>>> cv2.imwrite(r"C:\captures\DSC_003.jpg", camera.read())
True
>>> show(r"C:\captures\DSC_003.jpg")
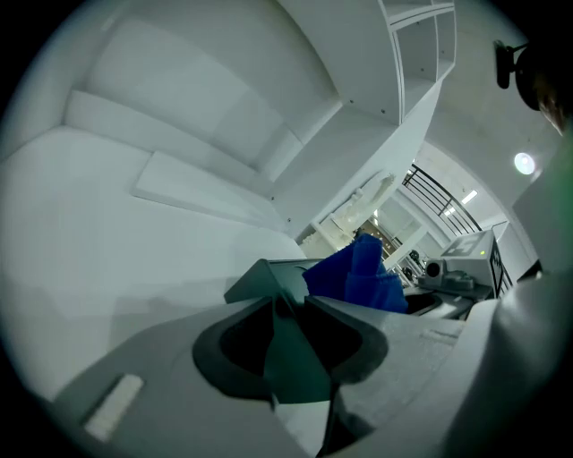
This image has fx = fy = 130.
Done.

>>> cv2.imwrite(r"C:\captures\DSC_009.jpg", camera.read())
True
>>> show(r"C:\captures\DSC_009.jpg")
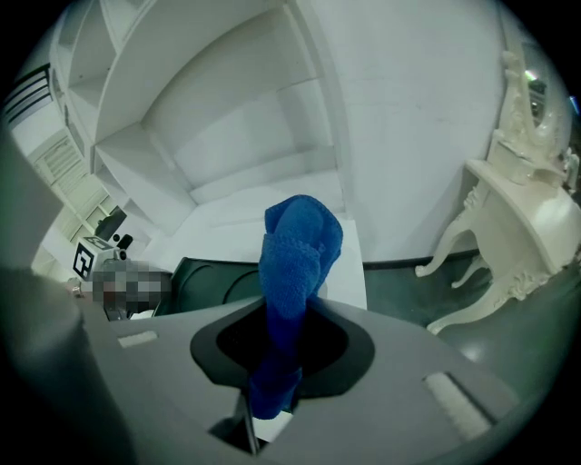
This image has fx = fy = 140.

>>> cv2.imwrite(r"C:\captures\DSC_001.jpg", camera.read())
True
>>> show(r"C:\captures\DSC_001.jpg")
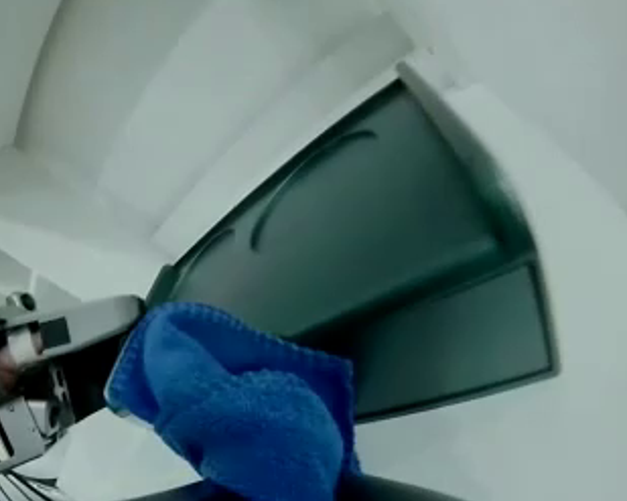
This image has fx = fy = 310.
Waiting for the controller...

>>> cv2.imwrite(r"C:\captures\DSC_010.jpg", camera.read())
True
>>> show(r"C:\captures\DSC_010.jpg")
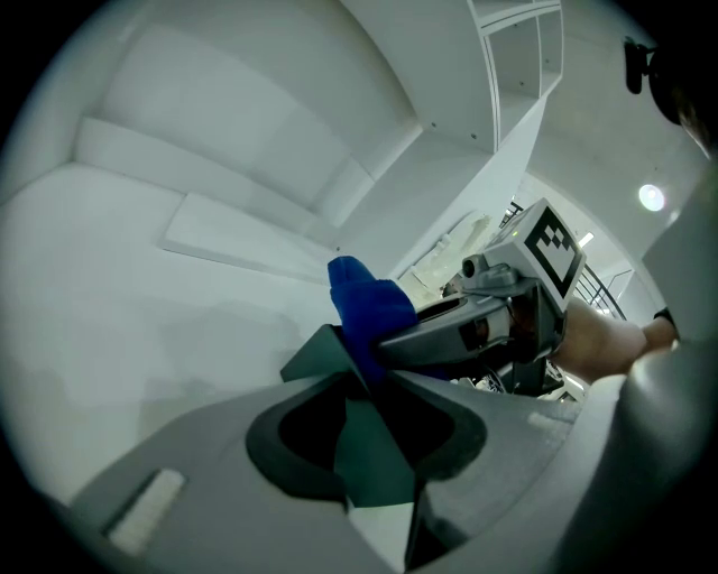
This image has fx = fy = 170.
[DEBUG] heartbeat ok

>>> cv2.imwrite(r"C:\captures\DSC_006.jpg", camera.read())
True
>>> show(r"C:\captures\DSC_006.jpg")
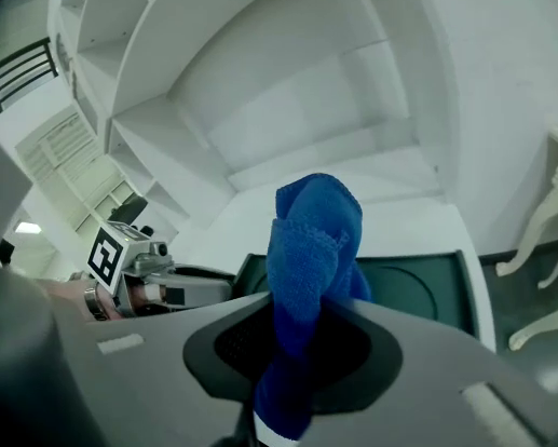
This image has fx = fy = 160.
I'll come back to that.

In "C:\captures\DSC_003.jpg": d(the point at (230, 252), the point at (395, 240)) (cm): 555.6
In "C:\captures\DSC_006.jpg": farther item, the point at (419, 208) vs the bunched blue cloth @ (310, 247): point at (419, 208)
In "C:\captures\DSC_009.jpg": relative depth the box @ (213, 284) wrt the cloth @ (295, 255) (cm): 7.9
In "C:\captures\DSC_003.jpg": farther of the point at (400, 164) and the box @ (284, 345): point at (400, 164)
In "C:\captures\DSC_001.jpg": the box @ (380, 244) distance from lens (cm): 8.9
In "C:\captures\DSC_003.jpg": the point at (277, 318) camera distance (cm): 10.4
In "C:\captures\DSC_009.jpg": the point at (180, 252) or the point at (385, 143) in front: point at (385, 143)
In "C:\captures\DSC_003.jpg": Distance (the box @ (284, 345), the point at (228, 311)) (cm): 7.2
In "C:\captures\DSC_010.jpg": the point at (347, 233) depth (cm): 51.0
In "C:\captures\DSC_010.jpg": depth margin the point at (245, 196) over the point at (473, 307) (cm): 18.3
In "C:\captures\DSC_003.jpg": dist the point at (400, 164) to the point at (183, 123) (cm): 166.8
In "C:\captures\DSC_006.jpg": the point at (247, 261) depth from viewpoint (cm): 22.3
